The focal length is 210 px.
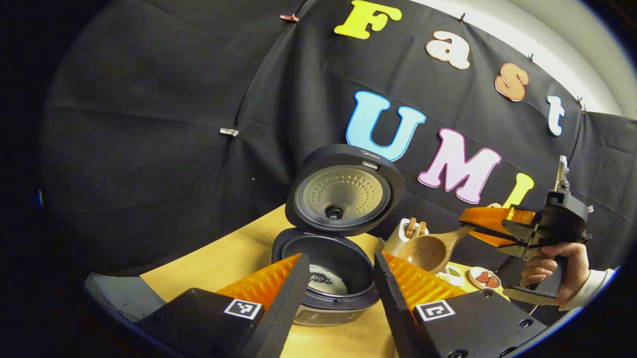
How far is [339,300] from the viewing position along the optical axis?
301mm

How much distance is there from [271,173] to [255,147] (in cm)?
16.6

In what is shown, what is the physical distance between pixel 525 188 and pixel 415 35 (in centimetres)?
107.4

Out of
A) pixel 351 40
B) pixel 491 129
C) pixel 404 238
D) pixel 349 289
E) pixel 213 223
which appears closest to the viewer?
pixel 349 289

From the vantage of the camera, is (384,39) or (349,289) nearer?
(349,289)

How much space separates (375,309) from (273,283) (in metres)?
0.496

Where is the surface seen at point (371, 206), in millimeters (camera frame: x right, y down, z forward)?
(117, 70, 455)

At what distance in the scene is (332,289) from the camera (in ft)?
1.400

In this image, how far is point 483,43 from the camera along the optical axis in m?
0.591

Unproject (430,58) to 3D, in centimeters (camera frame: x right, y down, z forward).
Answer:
(50.7, -64.3, 72.0)

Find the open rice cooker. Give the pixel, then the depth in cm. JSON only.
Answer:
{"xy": [335, 274], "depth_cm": 47.6}

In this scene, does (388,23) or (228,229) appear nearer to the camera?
(388,23)

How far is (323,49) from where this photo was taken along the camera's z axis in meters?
0.846

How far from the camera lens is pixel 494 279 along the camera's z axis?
0.593m

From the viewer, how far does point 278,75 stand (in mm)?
915

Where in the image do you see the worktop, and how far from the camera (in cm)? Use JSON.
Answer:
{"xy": [234, 255], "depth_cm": 49.6}

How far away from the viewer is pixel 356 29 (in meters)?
0.780

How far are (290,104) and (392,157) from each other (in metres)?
0.551

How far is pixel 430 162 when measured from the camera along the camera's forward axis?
2.691ft
